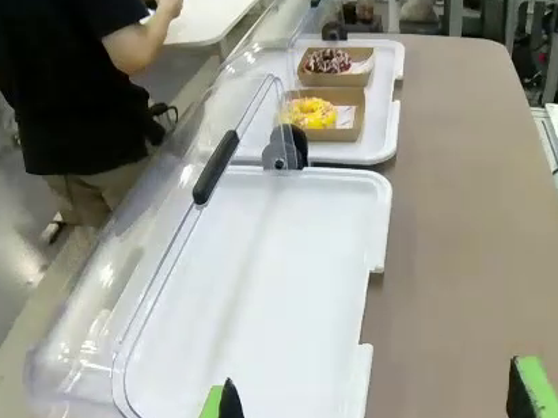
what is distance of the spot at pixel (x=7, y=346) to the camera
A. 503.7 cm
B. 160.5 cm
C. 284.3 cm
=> B
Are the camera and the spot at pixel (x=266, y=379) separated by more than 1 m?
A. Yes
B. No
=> B
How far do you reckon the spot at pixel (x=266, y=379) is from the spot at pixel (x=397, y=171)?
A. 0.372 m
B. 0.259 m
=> A
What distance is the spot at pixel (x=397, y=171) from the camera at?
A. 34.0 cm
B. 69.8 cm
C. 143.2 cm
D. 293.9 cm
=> B
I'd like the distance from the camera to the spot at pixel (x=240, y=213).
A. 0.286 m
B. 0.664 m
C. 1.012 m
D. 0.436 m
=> B
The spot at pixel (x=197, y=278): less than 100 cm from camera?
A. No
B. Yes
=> B
